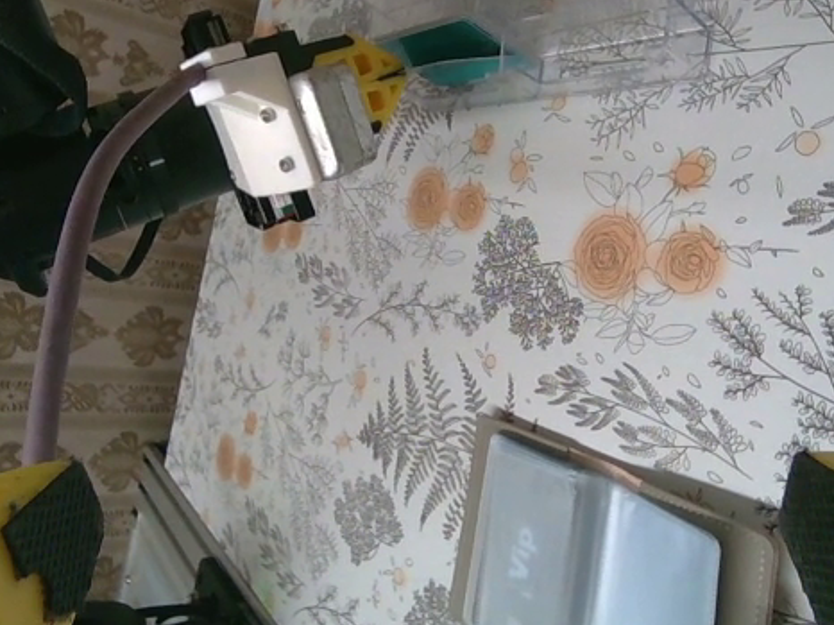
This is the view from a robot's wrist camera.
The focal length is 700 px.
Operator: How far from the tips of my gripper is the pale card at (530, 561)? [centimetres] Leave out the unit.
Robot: 25.5
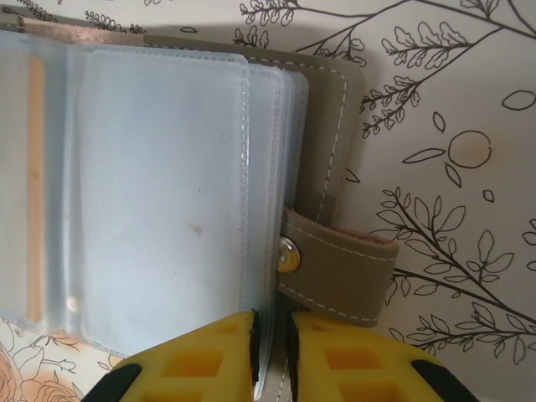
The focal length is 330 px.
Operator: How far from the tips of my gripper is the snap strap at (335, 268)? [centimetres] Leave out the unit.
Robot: 2.8
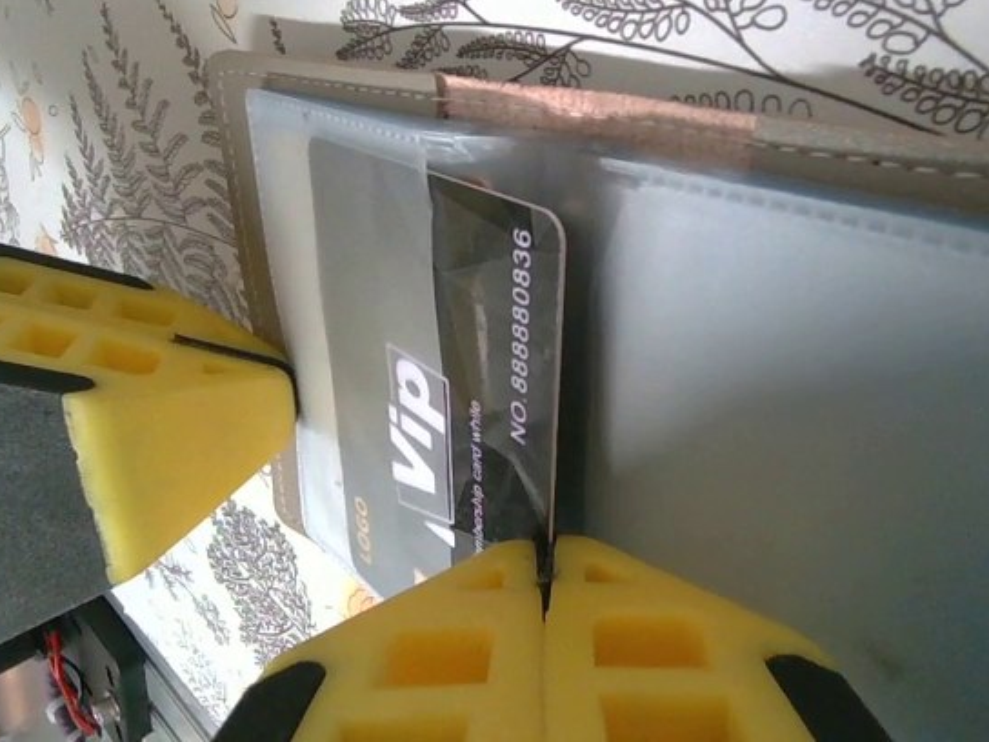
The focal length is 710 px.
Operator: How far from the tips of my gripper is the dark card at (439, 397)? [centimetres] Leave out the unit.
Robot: 2.8
